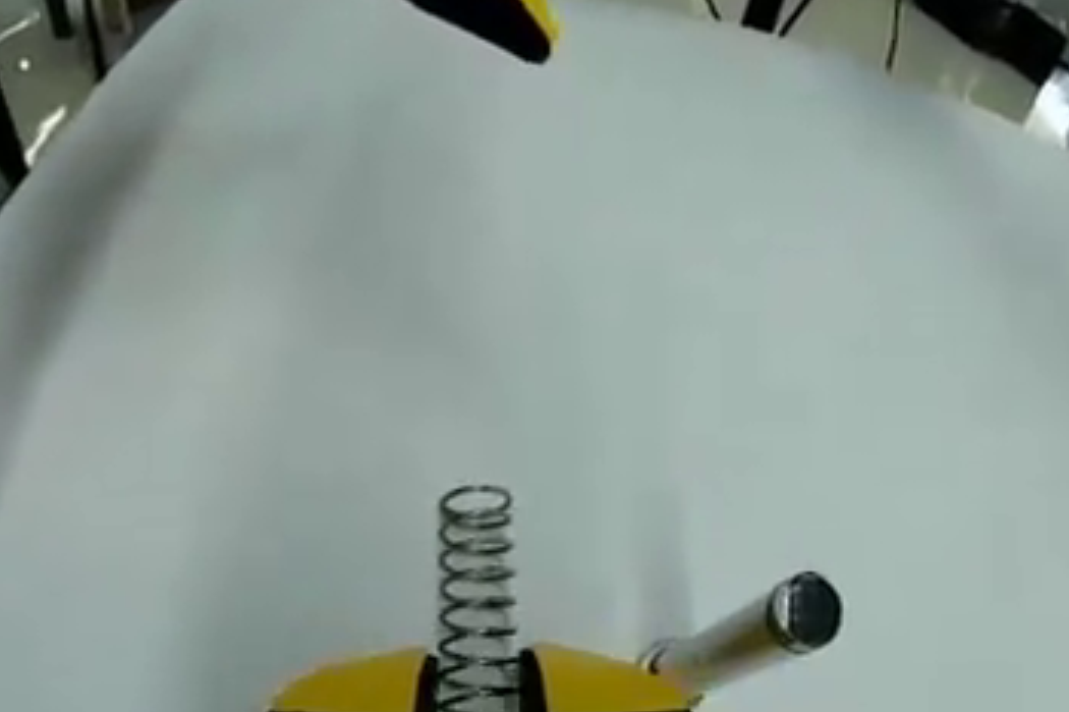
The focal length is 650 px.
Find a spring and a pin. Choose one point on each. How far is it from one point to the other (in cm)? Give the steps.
Spring: at (474, 560), depth: about 13.5 cm
Pin: at (752, 631), depth: about 7.8 cm
Difference in the image plane: about 3.8 cm
Depth difference = 13.5 - 7.8 = 5.7 cm
Distance = sqrt(difference in the image plane^2 + depth difference^2) = sqrt(3.8^2 + 5.7^2) = 6.9 cm
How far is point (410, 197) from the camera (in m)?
0.21
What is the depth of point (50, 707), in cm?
10.5
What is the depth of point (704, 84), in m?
0.28
